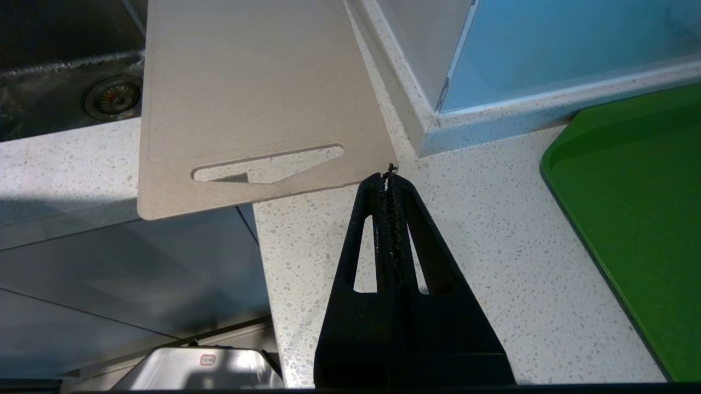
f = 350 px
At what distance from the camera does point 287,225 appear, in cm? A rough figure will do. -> 33cm
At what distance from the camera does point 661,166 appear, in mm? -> 364mm
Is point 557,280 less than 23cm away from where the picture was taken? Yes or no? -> No
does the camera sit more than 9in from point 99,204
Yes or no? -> Yes
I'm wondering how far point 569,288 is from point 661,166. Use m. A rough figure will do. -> 0.18m
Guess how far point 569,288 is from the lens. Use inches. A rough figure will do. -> 12in
